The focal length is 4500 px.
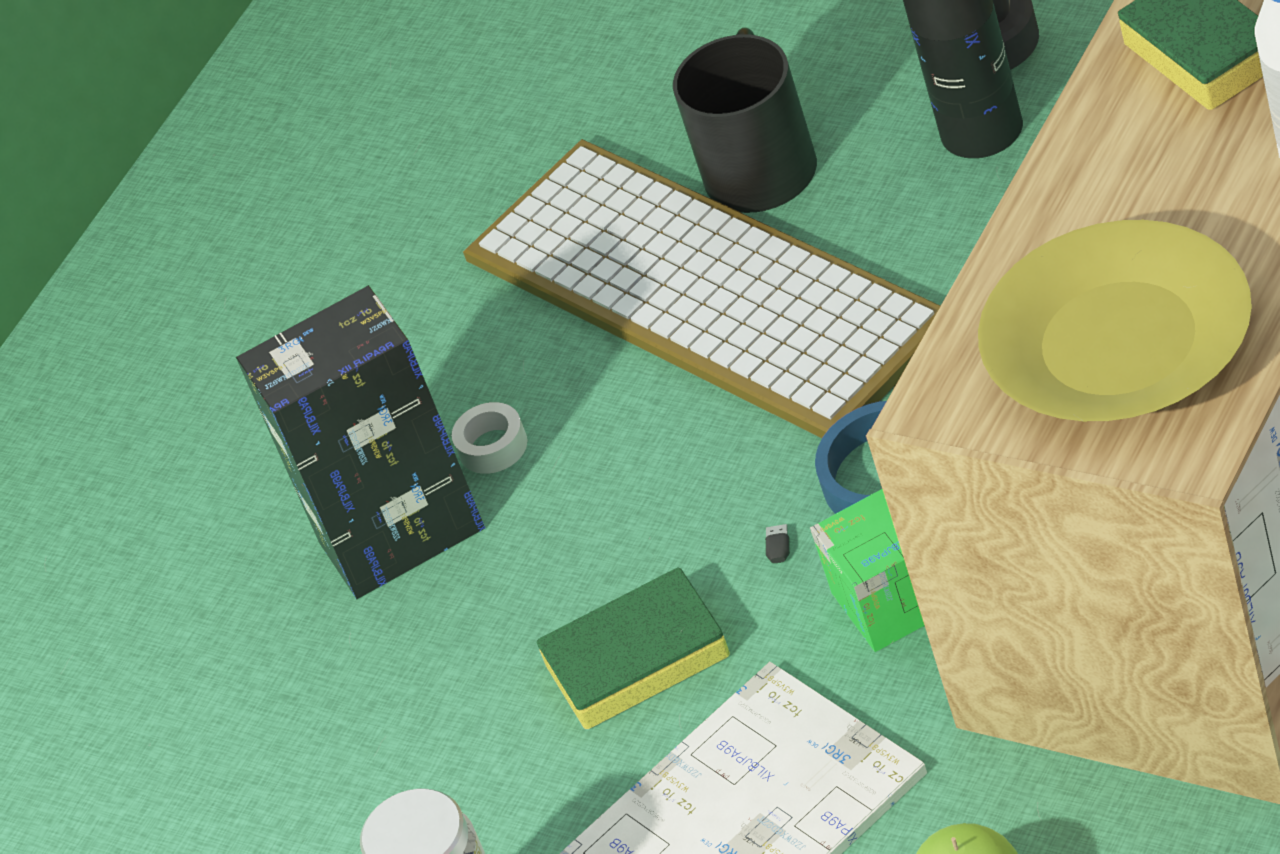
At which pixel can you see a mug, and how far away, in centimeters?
(745, 122), 314.3 centimeters

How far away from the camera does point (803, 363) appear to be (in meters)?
3.068

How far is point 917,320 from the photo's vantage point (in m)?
3.070

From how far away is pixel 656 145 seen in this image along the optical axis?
327.9 cm

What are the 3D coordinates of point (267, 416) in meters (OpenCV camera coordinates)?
(-0.245, -0.007, 2.960)

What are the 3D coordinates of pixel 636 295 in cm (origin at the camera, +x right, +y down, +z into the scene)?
(-0.2, -9.2, 315.5)

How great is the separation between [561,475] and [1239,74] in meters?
0.585

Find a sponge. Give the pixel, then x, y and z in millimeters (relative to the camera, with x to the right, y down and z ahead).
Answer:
(633, 648), at (-4, 144, 2919)

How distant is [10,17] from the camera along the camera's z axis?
3241 mm

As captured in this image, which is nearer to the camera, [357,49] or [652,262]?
[652,262]

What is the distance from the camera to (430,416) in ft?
9.760

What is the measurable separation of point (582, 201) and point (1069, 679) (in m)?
0.657

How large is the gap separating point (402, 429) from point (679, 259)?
0.295 metres

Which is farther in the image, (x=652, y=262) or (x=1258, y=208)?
(x=652, y=262)

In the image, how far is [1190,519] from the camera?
2.563 m

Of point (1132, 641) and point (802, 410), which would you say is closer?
point (1132, 641)

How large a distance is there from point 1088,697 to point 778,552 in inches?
11.73

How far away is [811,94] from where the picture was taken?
10.745ft

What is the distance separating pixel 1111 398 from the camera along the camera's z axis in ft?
8.564
